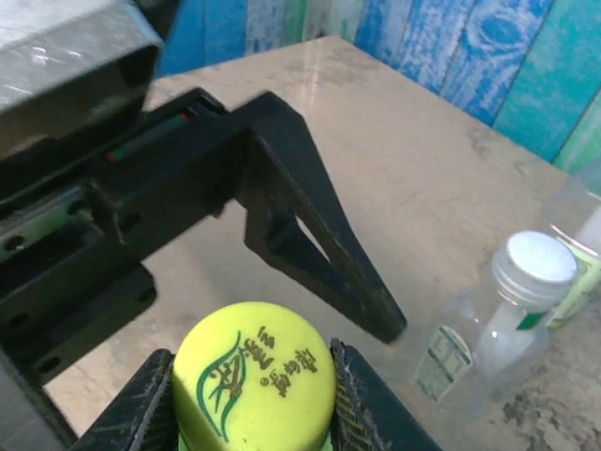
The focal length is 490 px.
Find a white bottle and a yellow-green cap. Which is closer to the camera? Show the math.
White bottle: at (596, 213), depth ≈ 32.1 cm
Yellow-green cap: at (254, 372), depth ≈ 8.3 cm
Comparison: 8.3 < 32.1
Closer to the camera: yellow-green cap
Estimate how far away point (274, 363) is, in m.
0.084
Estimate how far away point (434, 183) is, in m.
0.564
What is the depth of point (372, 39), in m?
0.805
